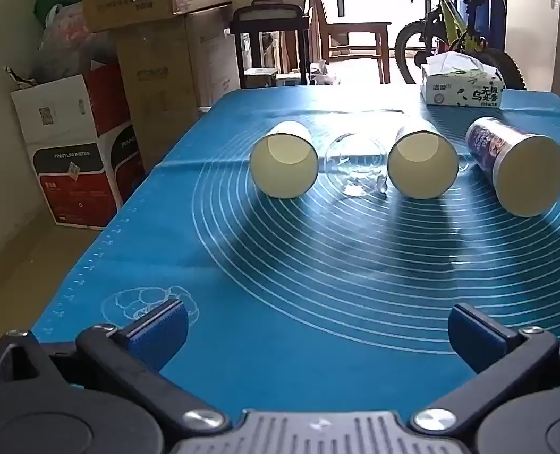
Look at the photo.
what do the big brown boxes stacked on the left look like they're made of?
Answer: cardboard
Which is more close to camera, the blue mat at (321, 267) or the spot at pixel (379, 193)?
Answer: The blue mat at (321, 267).
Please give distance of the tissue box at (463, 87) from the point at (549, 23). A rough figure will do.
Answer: About 1.13 m.
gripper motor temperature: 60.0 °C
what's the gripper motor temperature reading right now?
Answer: the gripper motor is reading 60.0 °c.
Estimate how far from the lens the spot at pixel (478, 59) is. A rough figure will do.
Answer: About 0.93 m.
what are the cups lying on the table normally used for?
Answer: they're normally used for holding drinks.
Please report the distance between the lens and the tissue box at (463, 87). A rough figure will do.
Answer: About 0.56 m.
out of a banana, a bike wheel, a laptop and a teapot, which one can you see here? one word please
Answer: wheel
